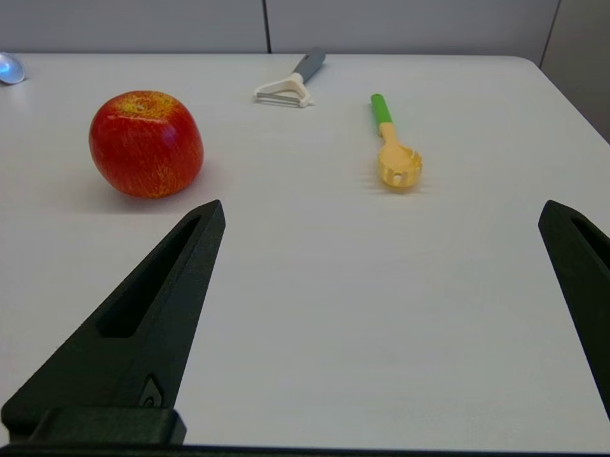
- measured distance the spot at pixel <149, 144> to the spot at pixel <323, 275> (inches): 6.6
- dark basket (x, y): not in frame
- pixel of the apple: <145, 143>
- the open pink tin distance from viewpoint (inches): open pink tin not visible
